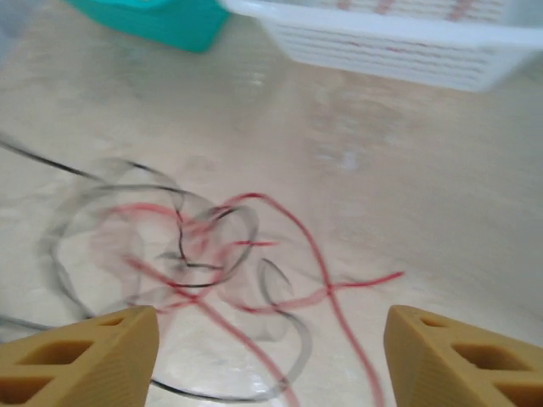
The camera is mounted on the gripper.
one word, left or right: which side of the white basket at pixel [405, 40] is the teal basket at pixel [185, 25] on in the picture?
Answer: left
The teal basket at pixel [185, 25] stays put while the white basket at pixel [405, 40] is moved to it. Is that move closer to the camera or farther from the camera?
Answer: farther
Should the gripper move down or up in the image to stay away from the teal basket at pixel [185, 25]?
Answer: down
